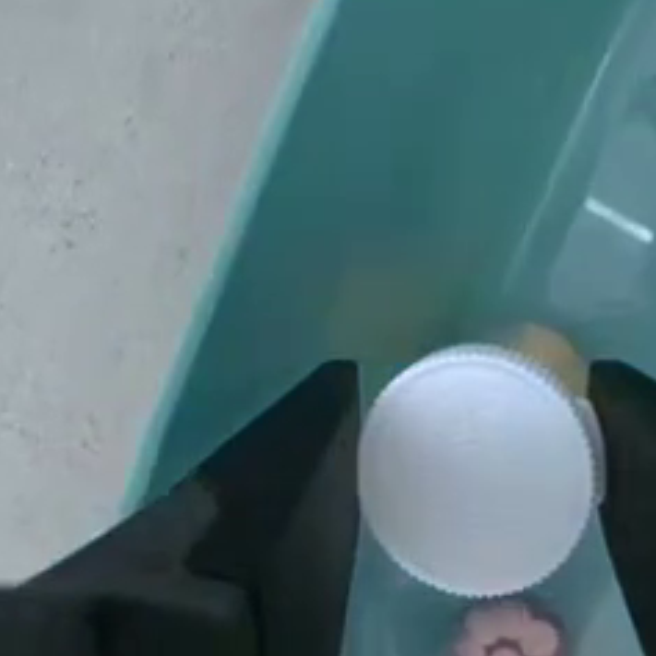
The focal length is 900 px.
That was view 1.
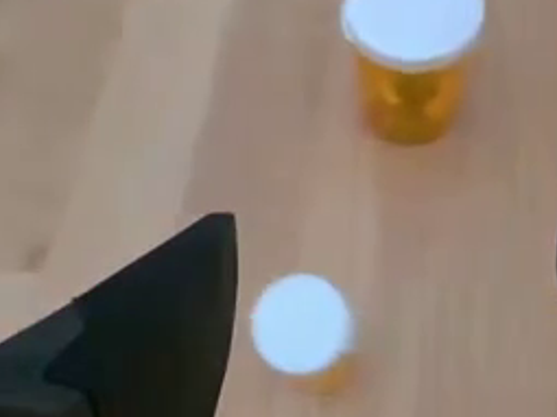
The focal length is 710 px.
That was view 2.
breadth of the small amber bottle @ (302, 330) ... 0.027 m
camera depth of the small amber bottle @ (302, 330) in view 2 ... 0.185 m
